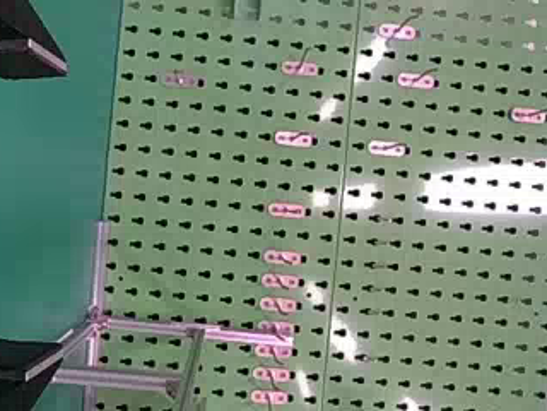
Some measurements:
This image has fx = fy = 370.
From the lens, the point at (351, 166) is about 796 mm away.
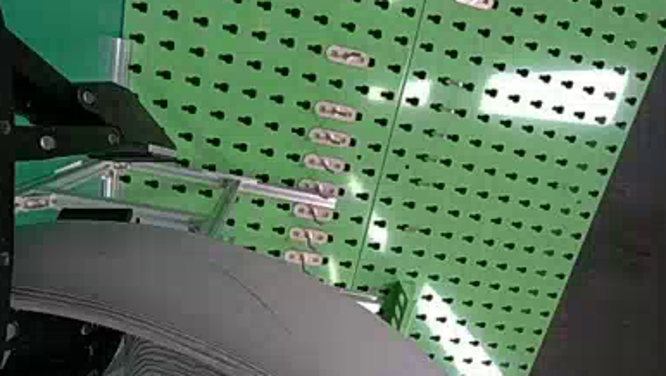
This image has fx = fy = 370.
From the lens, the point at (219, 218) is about 480 mm away.
